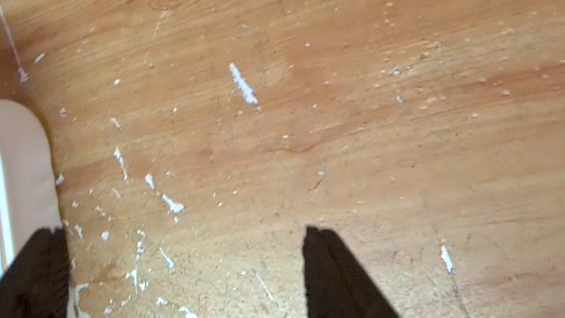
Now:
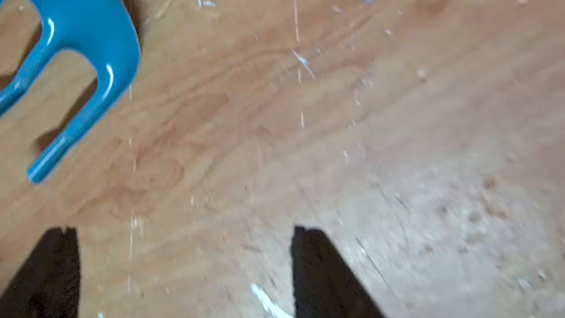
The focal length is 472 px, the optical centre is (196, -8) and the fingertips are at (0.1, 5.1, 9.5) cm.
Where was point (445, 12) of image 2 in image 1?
out of view
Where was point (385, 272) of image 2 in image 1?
[317, 57]
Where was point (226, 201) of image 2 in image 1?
[230, 4]
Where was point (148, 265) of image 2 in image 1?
[164, 44]
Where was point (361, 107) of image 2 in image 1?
out of view
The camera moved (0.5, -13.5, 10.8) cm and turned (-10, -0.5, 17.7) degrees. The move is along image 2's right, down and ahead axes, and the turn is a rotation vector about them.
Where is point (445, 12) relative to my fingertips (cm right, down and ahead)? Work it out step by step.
Same point in image 1: out of view, so can't triangulate
Depth by eye ≈ 15.5 cm
Right of the camera = (x - centre x) × depth / focal length = (445 - 196) × 15.5 / 472 = 8.2 cm
Down from the camera = (y - centre y) × depth / focal length = (12 - (-8)) × 15.5 / 472 = 0.7 cm
Offset = (right, down, depth) - fingertips = (8.2, 0.7, 15.5) - (0.1, 5.1, 9.5) = (8.1, -4.4, 6.0) cm
Would the fingertips close on that exact spot? no
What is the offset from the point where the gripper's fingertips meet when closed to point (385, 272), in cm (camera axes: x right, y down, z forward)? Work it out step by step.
Same point in image 1: (317, 57)
Lens distortion: small
Corrected for the turn = (317, 57) rotated by (10, 0.5, -17.7) degrees = (323, -65)
Parallax in y = -65 - 272 = -337 px
Pixels from centre = -65 - (-8) = -57 px
Depth = (focal length × move down - pixels from centre × move ahead) / parallax = (472 × (-13.5) - (-57) × 10.8) / (-337) = (-6372 - (-615.6)) / (-337) = -5756.4 / (-337) = 17.1 cm
Right of the camera ≈ 6.9 cm
Down from the camera ≈ 9.5 cm
Offset = (right, down, depth) - fingertips = (6.9, 9.5, 17.1) - (0.1, 5.1, 9.5) = (6.8, 4.4, 7.6) cm
Would the fingertips close on that exact spot? no
